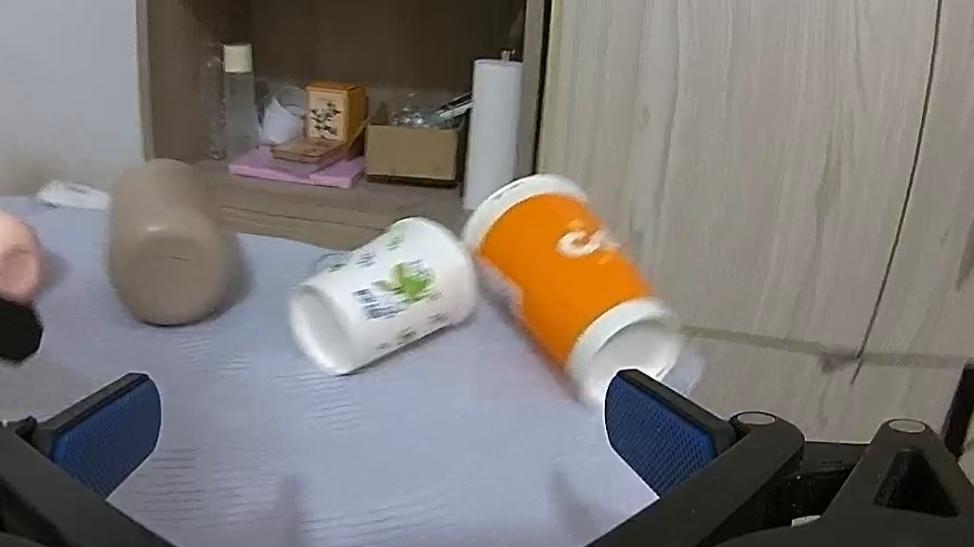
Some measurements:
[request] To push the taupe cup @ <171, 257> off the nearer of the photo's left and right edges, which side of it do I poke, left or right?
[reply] right
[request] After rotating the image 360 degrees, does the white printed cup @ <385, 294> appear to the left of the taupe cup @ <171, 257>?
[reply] no
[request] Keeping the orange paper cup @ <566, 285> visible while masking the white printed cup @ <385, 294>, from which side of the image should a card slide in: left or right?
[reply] left
